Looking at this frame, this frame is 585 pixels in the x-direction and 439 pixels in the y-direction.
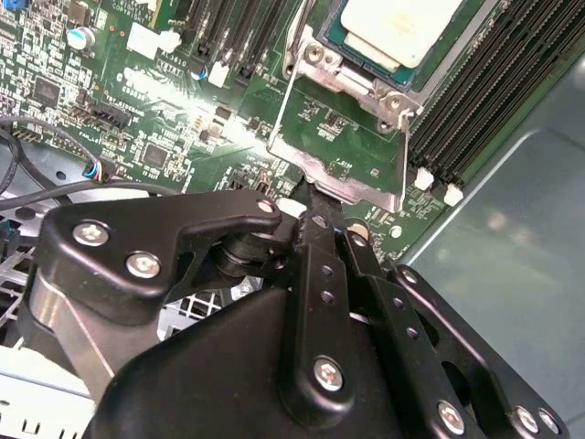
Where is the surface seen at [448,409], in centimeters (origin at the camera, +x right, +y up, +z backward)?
(3.0, -3.6, -6.7)

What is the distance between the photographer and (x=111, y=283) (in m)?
0.063

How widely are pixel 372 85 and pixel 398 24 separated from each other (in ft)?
0.093

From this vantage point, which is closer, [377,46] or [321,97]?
[377,46]

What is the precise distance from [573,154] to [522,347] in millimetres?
101

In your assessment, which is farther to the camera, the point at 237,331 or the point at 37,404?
the point at 37,404

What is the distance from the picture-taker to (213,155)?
0.648 ft

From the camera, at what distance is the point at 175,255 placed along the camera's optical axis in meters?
0.076

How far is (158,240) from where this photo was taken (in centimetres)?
7.7

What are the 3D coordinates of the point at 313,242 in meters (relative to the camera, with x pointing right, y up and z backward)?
(0.007, -0.008, -0.112)

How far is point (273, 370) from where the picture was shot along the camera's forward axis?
65mm

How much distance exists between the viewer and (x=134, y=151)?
0.196 m

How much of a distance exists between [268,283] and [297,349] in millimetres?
49

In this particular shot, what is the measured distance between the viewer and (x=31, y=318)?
72 mm

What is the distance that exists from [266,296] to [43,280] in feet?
0.145

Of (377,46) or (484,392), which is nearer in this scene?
(484,392)

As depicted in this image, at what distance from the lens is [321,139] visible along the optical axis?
0.194 metres

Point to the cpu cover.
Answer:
(340, 178)
